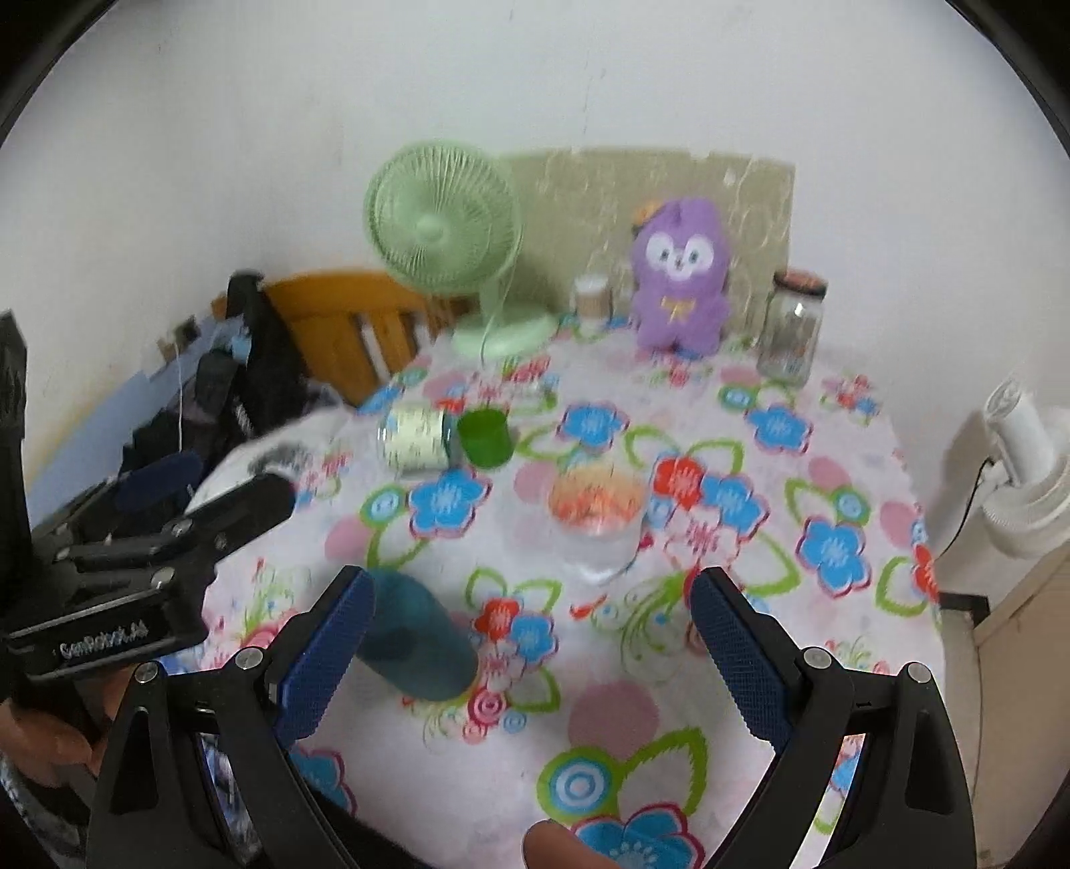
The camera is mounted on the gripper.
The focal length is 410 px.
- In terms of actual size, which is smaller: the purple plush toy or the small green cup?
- the small green cup
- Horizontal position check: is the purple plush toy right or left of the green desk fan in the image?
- right
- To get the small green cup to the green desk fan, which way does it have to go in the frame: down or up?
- up
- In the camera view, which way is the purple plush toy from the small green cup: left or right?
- right
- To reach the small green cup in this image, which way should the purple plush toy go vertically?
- down
